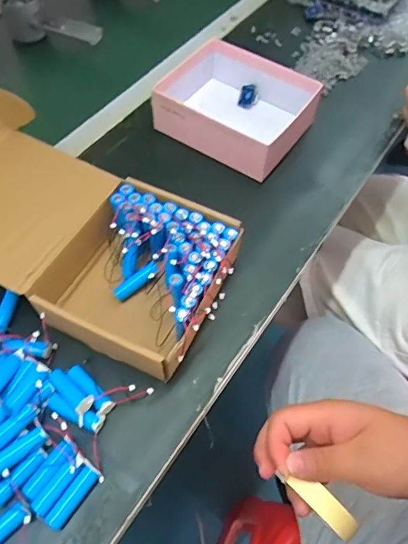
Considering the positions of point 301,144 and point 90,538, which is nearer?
point 90,538

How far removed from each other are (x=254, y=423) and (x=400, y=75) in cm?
64.3

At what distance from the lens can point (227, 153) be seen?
543mm

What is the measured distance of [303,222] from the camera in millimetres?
520

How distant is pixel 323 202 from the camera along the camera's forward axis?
53.0cm

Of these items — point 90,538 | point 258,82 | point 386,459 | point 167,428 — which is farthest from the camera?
point 258,82

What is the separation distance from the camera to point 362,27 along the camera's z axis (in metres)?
0.711

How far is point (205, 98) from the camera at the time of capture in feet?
2.049

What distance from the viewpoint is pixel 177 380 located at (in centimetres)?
41.8

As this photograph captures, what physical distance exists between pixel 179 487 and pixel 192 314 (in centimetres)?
69.8

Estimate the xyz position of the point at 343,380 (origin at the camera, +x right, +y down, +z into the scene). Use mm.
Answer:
(172, 134, 556)

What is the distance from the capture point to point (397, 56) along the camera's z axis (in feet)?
2.255

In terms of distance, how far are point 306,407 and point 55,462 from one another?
0.668 feet

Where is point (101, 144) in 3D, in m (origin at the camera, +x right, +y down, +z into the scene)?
(-0.131, -0.163, 0.587)

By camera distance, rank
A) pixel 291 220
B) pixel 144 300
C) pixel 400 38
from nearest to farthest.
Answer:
pixel 144 300
pixel 291 220
pixel 400 38

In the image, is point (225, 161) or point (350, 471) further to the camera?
point (225, 161)

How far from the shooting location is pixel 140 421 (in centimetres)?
39.7

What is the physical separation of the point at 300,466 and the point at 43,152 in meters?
0.394

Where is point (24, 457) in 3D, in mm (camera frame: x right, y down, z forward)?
(-143, 147, 359)

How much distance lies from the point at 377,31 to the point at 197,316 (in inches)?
23.11

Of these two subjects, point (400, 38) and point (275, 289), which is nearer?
point (275, 289)

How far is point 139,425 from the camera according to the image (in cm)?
39.4

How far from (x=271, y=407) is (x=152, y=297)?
0.304 m
